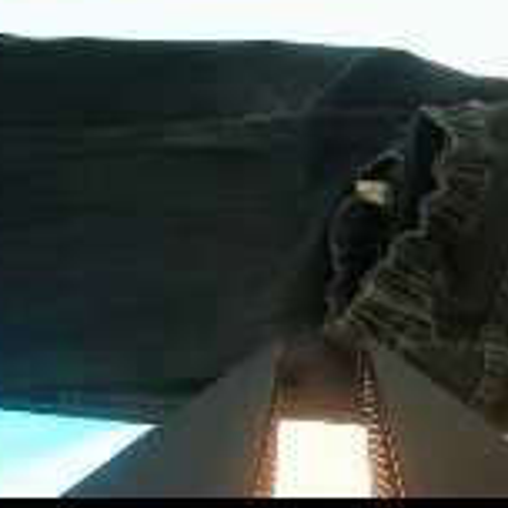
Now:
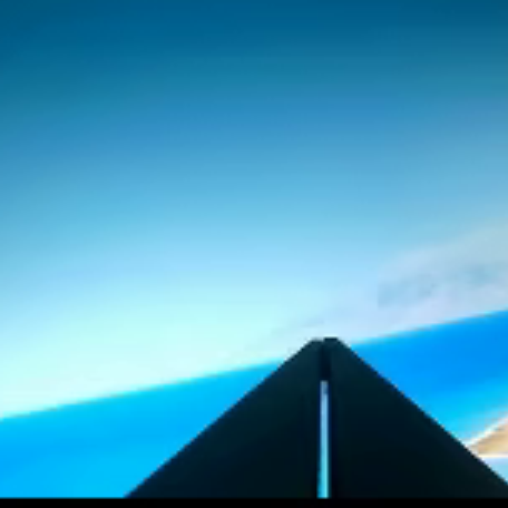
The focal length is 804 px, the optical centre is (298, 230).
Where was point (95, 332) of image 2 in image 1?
out of view
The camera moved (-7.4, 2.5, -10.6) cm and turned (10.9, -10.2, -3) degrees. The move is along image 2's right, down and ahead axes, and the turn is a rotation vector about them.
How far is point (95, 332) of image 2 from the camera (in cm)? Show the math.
Same point in image 1: out of view, so can't triangulate
Estimated depth ≈ 56.8 cm
